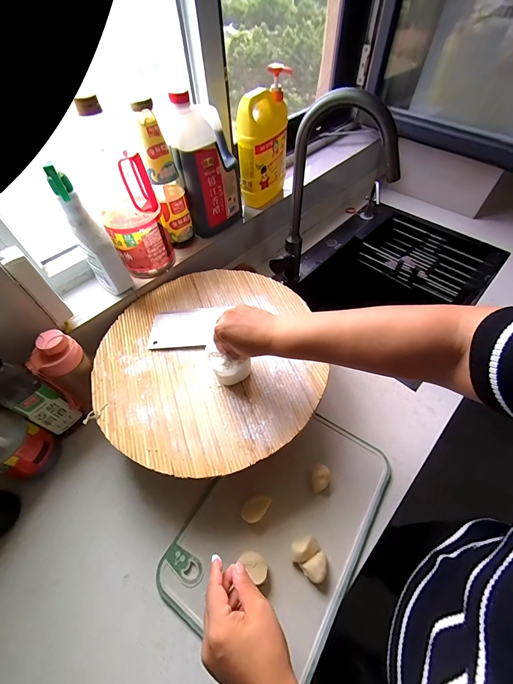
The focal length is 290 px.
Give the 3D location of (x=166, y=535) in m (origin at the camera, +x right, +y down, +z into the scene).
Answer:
(-0.152, 0.328, 0.494)

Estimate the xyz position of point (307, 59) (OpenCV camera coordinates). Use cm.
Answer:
(24.2, -134.8, 139.5)

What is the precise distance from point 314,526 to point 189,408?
0.942 ft

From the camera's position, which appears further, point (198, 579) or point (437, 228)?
point (437, 228)

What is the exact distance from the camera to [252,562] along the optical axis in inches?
17.30

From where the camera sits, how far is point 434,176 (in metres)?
1.070

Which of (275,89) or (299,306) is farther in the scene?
(275,89)

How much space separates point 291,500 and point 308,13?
1736 millimetres

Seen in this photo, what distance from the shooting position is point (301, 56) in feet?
4.558

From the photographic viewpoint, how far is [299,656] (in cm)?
39.7

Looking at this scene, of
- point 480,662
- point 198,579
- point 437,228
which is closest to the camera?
point 480,662

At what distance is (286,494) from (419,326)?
37.5 cm

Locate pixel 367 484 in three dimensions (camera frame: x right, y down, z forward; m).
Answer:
(0.199, 0.255, 0.523)

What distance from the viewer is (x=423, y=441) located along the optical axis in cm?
57.7

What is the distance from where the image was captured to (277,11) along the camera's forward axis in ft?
4.132

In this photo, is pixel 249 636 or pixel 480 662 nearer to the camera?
pixel 480 662

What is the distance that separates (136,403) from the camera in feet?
1.628

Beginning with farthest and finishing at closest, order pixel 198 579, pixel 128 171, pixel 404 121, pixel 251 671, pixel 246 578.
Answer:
1. pixel 404 121
2. pixel 128 171
3. pixel 198 579
4. pixel 246 578
5. pixel 251 671

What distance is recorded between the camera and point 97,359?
552 mm

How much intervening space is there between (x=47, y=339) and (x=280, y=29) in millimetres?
1695

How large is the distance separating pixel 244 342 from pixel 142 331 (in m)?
0.291

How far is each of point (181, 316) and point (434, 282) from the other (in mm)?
841

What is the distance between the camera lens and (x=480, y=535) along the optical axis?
0.398 meters
